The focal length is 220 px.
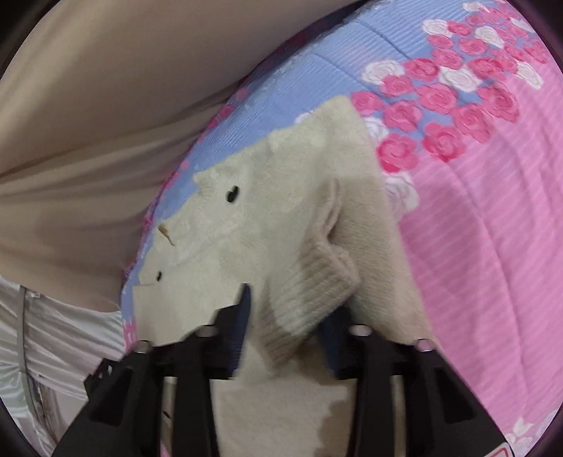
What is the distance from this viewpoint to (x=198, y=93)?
31.0cm

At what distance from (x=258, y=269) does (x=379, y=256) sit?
0.102 meters

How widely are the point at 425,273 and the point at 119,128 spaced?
489 mm

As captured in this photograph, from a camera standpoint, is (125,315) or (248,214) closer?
(248,214)

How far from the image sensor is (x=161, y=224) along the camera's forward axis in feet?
1.191

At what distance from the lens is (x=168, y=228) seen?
0.335 m

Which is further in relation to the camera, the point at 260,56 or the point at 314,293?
the point at 260,56

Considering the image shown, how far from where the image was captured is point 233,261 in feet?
0.653

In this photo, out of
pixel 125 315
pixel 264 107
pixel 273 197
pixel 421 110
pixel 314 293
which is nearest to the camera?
pixel 314 293

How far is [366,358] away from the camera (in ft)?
0.206

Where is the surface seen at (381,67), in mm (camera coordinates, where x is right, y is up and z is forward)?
(94, 157, 141)

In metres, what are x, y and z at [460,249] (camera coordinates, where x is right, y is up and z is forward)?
(0.100, -0.007, 0.090)

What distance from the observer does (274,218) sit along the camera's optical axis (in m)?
0.174

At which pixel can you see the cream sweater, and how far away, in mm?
(267, 211), 181 mm

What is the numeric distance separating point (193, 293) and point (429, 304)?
23.7 cm

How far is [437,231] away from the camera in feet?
0.334

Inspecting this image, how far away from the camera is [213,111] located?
36.8cm

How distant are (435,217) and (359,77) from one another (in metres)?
0.148

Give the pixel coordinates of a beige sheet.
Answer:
[106, 105]
